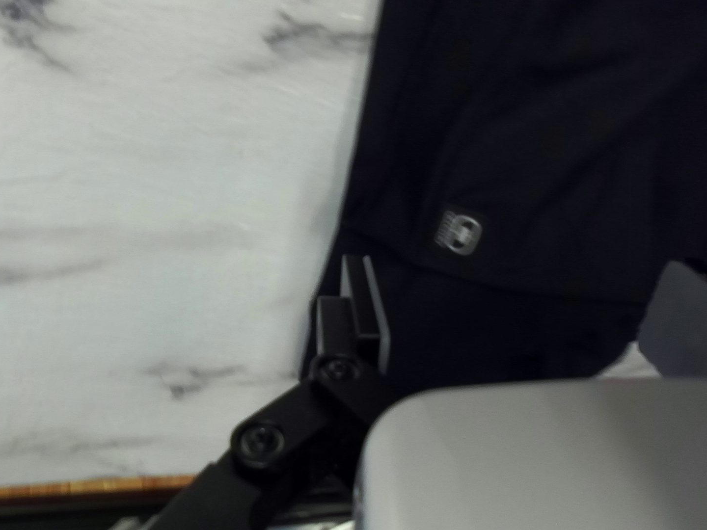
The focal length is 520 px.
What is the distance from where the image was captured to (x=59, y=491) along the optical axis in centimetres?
26.9

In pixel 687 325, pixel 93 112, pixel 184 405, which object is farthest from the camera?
pixel 184 405

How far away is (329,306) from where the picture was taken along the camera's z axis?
0.442 feet

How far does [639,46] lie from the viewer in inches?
9.00

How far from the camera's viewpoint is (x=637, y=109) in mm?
239

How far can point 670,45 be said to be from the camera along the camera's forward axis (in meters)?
0.234

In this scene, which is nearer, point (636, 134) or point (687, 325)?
point (687, 325)

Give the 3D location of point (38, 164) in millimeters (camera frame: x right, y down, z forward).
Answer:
(-116, -37, 180)

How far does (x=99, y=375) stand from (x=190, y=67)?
15.1cm

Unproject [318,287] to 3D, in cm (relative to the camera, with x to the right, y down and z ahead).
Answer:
(-1.7, 1.1, 24.8)

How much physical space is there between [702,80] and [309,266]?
197 millimetres

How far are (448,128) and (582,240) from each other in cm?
9.4

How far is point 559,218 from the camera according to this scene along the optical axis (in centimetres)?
25.1

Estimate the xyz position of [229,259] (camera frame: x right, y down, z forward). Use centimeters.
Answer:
(-5.6, -0.2, 22.8)

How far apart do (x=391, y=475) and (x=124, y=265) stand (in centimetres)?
17.8

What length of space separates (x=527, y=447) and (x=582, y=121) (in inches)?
7.70

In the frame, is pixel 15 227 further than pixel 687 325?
Yes

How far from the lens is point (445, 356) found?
26.8 cm

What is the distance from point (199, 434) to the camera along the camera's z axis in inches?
10.96

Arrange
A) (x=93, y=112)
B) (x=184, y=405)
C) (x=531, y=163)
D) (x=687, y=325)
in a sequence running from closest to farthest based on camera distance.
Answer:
(x=687, y=325)
(x=93, y=112)
(x=531, y=163)
(x=184, y=405)

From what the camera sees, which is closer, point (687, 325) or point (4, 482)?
point (687, 325)

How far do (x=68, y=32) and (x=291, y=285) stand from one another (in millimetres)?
137

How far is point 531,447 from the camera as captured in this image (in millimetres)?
73
